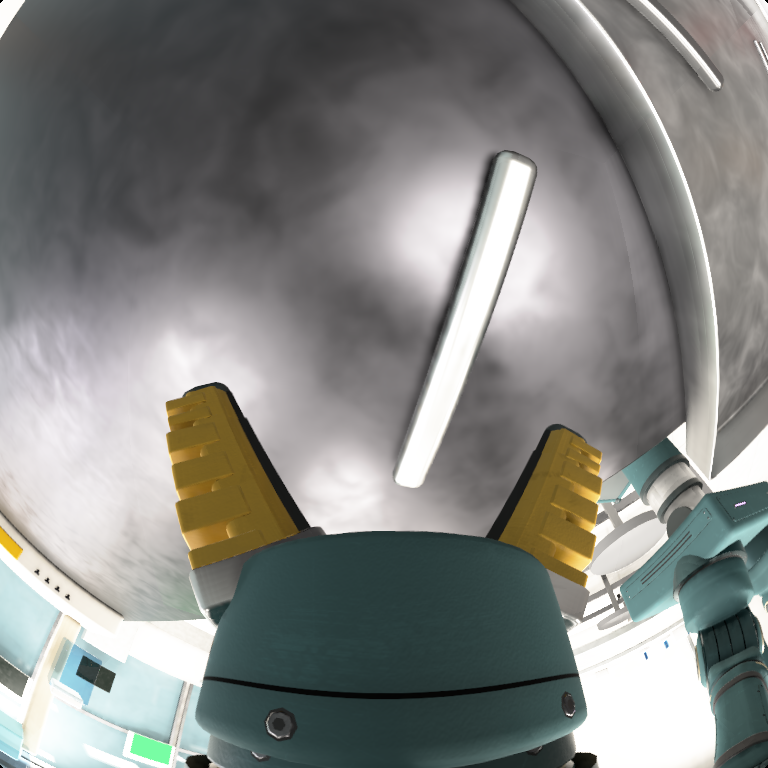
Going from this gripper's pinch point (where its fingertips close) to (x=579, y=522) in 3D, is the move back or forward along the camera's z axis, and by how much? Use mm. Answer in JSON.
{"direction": "back", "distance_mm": 48}

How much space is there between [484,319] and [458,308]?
1.9 centimetres

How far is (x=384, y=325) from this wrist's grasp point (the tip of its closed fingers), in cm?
13.0

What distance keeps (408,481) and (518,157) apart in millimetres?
261

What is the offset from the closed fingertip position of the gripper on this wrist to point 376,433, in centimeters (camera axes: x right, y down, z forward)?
(-0.8, 2.2, 16.1)

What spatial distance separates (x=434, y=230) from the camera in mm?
198

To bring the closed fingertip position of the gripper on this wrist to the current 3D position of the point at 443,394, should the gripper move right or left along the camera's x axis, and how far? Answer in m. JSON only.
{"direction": "right", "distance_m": 0.041}

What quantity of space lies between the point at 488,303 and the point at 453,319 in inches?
1.01

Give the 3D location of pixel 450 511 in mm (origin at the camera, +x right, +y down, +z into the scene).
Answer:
(72, 138, 329)

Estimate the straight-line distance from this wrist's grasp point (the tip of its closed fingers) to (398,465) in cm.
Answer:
16.4

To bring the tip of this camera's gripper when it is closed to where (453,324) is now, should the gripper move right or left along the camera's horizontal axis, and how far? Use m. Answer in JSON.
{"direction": "right", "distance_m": 0.044}

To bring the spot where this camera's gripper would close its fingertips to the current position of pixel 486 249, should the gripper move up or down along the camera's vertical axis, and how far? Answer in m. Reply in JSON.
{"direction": "up", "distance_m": 0.104}

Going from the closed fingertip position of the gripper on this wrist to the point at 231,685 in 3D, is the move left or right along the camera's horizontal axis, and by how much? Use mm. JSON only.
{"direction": "left", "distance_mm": 21}

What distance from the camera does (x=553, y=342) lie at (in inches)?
9.24

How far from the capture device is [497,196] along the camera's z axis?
0.548 feet

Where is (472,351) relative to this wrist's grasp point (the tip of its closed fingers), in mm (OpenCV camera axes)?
(58, -43, 100)

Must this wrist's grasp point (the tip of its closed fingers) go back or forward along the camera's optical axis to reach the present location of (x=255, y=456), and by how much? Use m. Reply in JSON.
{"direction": "back", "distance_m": 0.038}

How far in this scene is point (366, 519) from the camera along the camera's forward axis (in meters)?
0.335

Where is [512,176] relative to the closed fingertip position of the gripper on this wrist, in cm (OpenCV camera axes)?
(7.6, -14.6, 4.3)

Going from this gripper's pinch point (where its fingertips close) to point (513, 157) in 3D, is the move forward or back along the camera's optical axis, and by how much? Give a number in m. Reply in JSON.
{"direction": "forward", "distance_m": 0.038}
